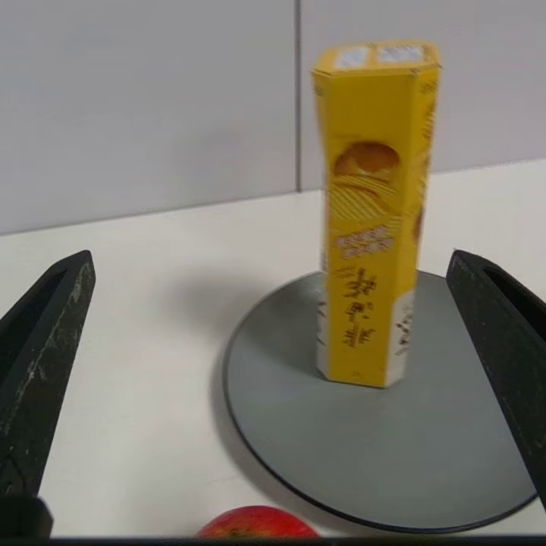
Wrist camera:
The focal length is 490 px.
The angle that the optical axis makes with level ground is 38 deg.
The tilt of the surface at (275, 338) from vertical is 72 deg.
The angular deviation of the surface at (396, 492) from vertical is 72 deg.
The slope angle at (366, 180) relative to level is 89 deg.
